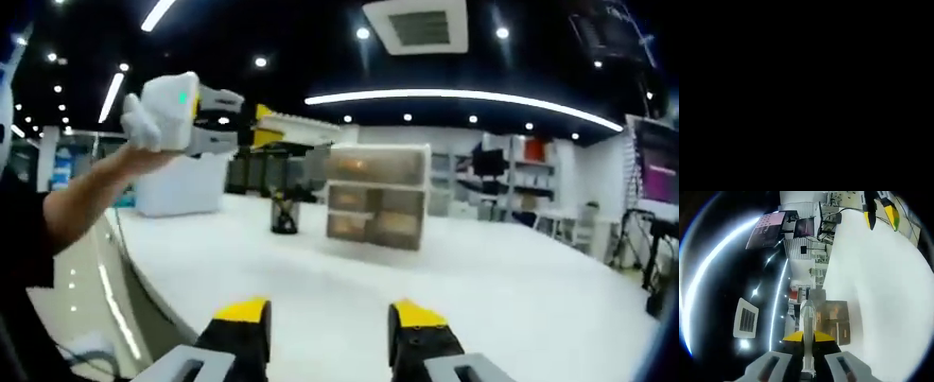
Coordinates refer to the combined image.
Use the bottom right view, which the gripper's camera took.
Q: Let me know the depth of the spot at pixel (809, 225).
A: The range from the camera to the spot at pixel (809, 225) is 68.2 centimetres.
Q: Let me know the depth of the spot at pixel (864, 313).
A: The range from the camera to the spot at pixel (864, 313) is 25.6 centimetres.
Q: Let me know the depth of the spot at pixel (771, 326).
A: The range from the camera to the spot at pixel (771, 326) is 317.3 centimetres.
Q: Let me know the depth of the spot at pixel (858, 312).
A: The range from the camera to the spot at pixel (858, 312) is 29.6 centimetres.
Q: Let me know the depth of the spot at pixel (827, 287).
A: The range from the camera to the spot at pixel (827, 287) is 96.5 centimetres.
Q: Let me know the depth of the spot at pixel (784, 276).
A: The range from the camera to the spot at pixel (784, 276) is 543.0 centimetres.
